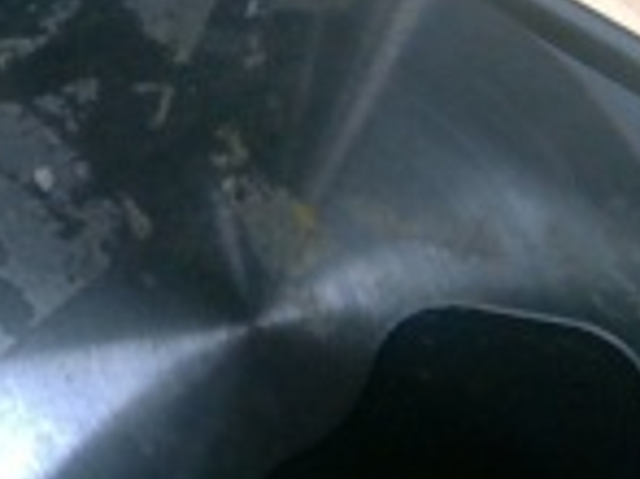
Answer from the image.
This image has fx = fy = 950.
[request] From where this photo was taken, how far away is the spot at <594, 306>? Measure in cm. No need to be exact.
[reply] Approximately 8 cm
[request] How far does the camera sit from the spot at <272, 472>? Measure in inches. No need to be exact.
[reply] Approximately 3 in
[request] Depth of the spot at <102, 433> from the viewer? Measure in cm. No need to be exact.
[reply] Approximately 6 cm
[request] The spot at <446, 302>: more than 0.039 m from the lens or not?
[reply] Yes
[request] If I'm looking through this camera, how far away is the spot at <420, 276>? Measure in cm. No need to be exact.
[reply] Approximately 7 cm
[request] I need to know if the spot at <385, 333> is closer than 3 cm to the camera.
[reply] No
